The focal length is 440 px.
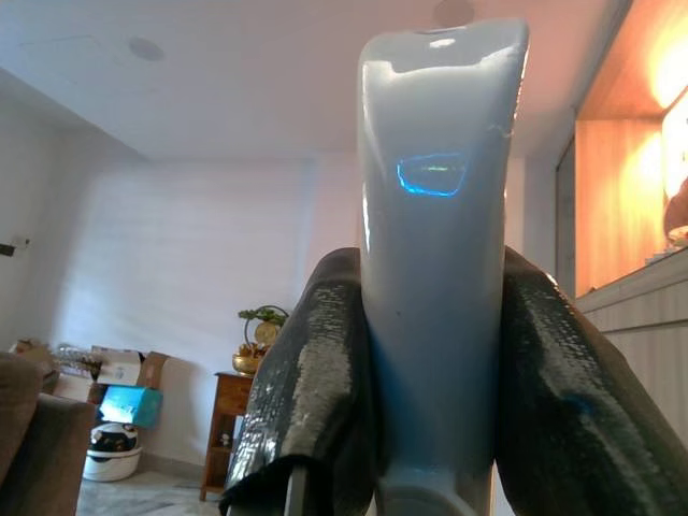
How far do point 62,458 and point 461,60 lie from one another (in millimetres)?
1057

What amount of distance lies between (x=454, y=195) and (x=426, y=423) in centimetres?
3.4

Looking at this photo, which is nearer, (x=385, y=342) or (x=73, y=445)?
(x=385, y=342)

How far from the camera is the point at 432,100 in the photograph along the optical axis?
2.53 inches

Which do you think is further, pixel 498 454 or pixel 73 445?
pixel 73 445

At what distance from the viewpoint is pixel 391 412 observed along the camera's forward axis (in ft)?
0.213

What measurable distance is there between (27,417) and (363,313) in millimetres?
1015

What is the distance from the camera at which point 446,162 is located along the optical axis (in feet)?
0.205

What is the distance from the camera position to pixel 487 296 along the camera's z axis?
0.201 ft

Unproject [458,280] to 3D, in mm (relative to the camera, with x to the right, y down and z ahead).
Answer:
(16, 4, 60)

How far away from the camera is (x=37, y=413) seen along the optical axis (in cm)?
84.4

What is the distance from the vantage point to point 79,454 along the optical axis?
2.883 feet

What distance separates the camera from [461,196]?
2.40 inches

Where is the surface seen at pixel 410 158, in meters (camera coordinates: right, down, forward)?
(0.010, -0.014, 0.063)

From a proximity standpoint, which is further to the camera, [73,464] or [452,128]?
[73,464]

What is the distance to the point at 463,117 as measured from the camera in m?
0.063

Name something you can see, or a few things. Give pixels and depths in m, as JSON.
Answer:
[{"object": "grip", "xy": [439, 270], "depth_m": 0.060}]

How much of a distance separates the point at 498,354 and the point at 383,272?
0.021 meters
